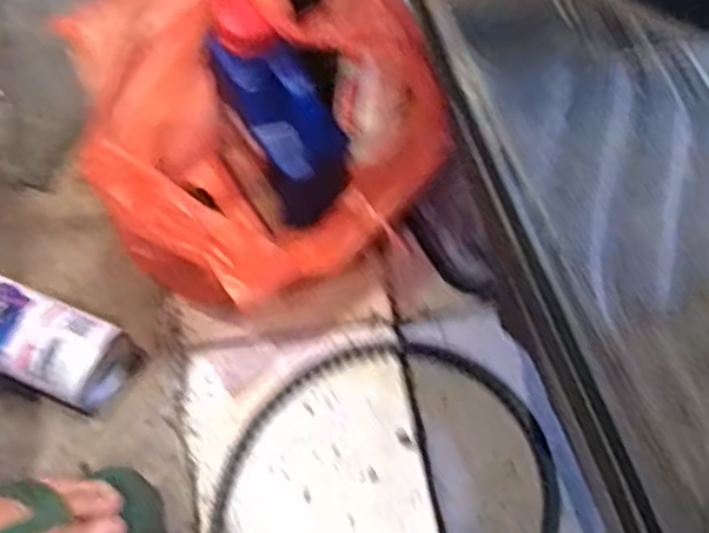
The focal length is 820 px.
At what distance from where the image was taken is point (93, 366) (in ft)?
1.941

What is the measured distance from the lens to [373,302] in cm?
70.8

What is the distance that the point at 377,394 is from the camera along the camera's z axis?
0.673m

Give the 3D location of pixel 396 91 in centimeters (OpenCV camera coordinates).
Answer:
(3.0, -12.6, 58.7)

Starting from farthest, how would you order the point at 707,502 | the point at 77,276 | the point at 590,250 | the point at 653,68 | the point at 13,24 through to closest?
the point at 13,24 → the point at 77,276 → the point at 653,68 → the point at 590,250 → the point at 707,502

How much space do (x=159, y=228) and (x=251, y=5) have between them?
0.595ft

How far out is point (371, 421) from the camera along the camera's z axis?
26.13 inches

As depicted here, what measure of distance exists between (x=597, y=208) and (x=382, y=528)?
0.329 metres

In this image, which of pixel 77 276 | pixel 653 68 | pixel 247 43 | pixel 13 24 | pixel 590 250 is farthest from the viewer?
pixel 13 24

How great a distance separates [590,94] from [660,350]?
6.62 inches

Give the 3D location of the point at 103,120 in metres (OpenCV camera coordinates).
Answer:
(-0.174, -0.101, 0.570)

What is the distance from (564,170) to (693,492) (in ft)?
0.584

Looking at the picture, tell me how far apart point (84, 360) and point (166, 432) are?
0.091 metres

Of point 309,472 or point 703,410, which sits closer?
point 703,410

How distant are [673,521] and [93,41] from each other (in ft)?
1.541

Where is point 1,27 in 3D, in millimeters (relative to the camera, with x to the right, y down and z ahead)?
(-339, -230, 792)

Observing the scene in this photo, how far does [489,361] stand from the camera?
68.2 centimetres

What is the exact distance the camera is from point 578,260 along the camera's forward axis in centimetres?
39.6

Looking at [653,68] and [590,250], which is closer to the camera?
[590,250]

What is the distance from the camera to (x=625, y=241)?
40.0 centimetres

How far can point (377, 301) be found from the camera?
0.709 meters

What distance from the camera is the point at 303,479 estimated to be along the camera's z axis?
0.644 metres

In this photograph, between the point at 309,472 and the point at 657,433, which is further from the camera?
the point at 309,472
